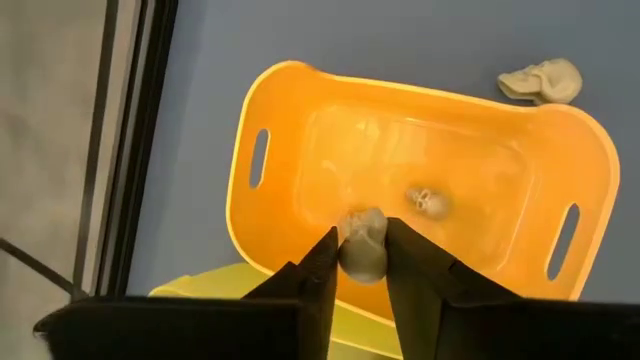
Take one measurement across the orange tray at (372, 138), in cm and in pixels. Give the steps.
Physical size ≈ 15.6 cm
Opposite edges: (233, 159), (607, 220)
Apparent size = sqrt((607 - 233)^2 + (220 - 159)^2) = 379 px
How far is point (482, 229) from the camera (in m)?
0.178
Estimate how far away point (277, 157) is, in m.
0.194
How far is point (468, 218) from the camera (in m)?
0.180
